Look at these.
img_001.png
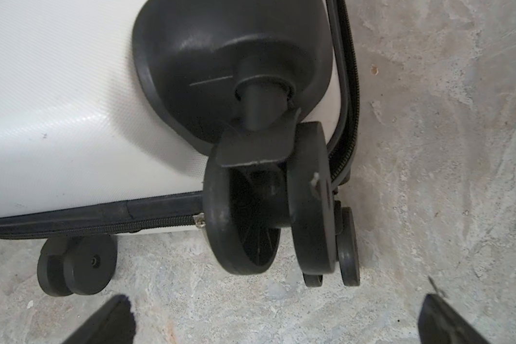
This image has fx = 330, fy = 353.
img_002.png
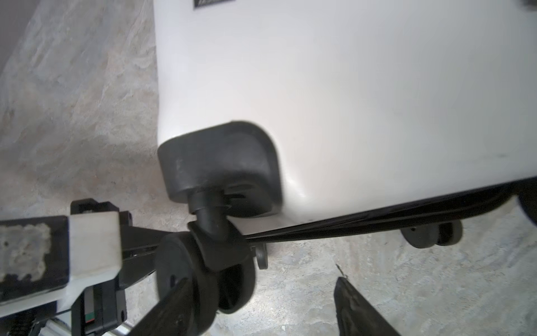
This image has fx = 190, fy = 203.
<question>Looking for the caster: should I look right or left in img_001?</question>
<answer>left</answer>
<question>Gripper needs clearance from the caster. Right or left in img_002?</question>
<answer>left</answer>
